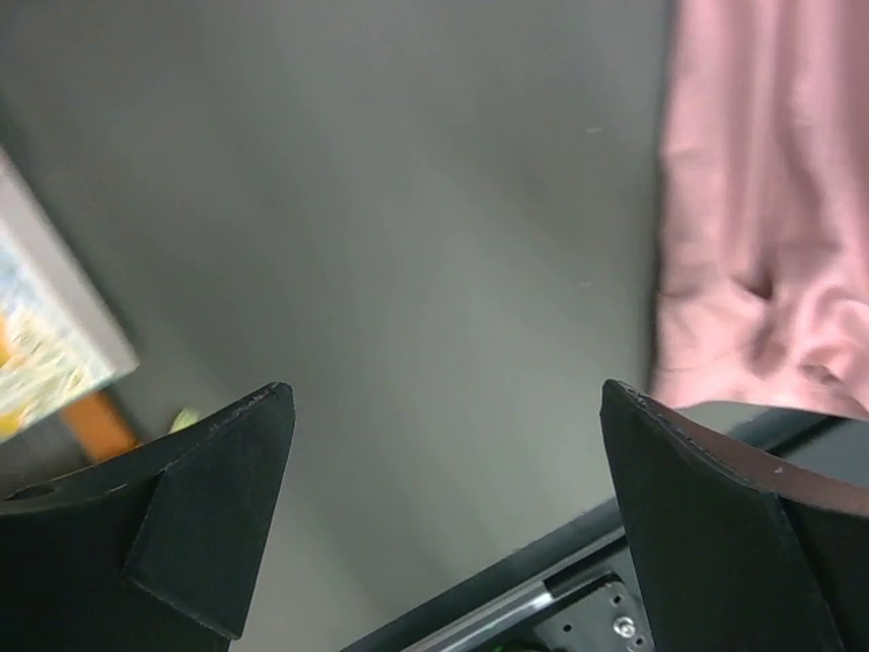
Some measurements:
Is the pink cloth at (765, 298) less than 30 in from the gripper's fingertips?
Yes.
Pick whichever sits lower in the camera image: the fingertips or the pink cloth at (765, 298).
The fingertips.
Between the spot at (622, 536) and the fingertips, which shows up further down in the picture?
The spot at (622, 536).
